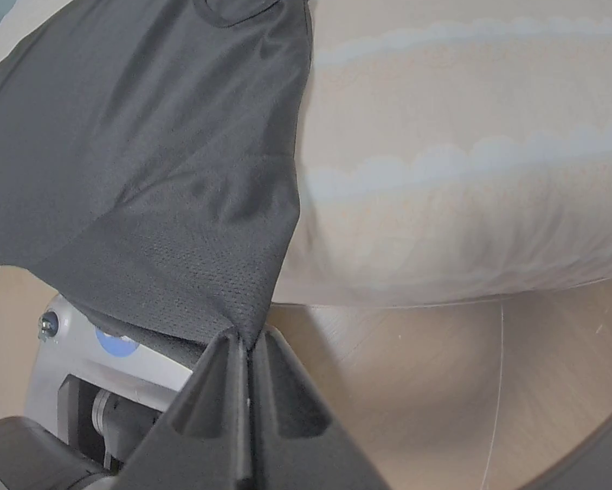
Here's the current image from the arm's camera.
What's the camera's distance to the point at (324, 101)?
~5.5 inches
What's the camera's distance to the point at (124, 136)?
~6.4 inches
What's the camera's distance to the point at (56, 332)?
~13.0 inches
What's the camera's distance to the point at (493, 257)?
~5.6 inches
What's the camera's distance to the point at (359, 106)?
~5.3 inches
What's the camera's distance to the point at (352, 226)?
~5.4 inches
